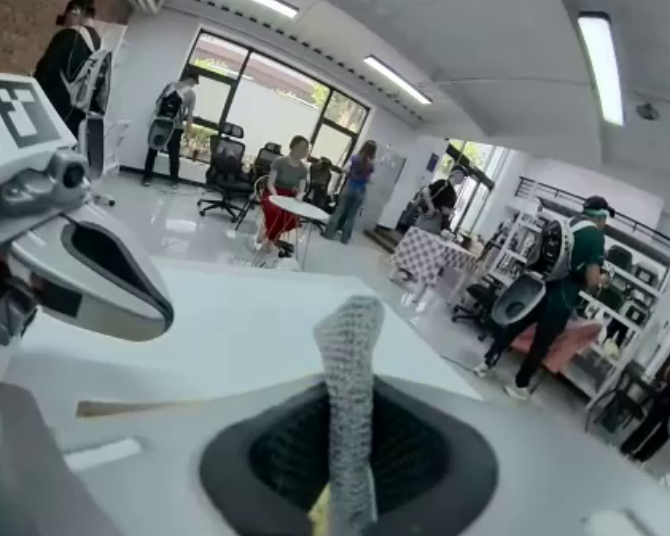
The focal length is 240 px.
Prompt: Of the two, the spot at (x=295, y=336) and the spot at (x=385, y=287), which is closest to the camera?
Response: spot at (x=295, y=336)

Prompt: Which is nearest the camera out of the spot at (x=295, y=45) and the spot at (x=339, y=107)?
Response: spot at (x=295, y=45)

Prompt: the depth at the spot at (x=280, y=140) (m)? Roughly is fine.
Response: 4.3

